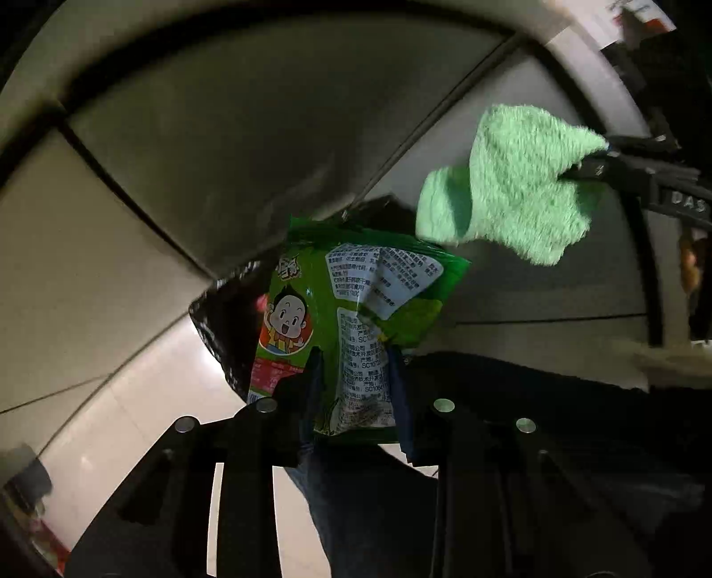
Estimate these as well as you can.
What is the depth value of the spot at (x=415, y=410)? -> 7.3 cm
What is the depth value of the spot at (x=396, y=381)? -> 9.2 cm
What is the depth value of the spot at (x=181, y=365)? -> 61.7 cm
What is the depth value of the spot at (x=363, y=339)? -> 10.8 cm
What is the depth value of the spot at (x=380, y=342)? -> 10.9 cm
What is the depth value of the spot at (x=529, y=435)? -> 5.4 cm
